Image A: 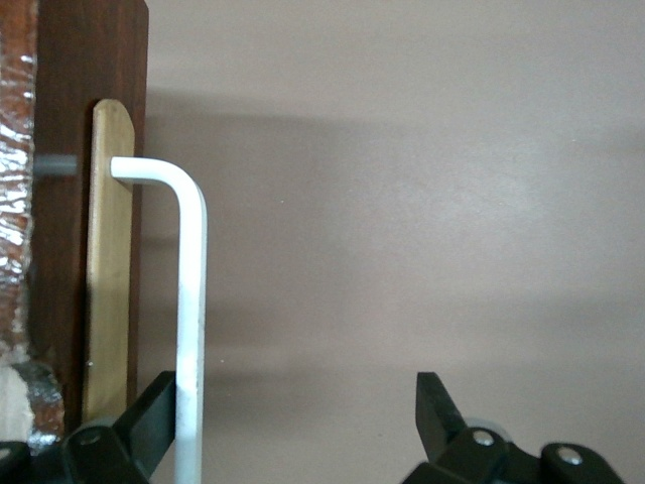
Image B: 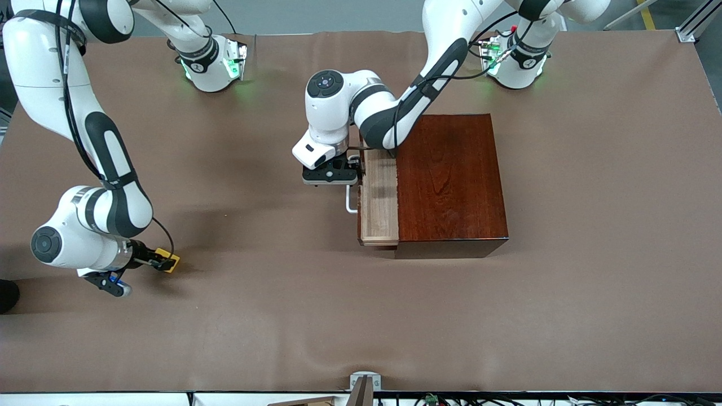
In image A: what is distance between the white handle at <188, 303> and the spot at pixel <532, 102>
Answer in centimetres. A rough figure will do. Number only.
30
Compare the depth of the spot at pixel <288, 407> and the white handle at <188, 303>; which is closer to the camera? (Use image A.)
white handle at <188, 303>
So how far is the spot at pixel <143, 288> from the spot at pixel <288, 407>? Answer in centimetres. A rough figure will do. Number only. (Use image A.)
14
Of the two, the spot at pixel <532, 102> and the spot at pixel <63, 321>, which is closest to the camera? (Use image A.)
spot at pixel <63, 321>
